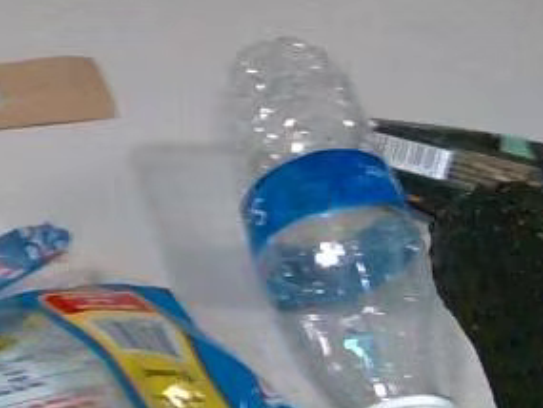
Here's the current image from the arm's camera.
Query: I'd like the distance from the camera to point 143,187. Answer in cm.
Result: approx. 28.1 cm
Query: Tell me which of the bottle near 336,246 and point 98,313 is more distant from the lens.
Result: the bottle near 336,246
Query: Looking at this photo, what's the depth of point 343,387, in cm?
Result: approx. 19.8 cm
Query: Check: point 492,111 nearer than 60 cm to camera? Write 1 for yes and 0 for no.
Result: 1
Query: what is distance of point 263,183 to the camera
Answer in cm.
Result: approx. 23.4 cm
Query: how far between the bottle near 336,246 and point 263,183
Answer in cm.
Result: approx. 3.2 cm
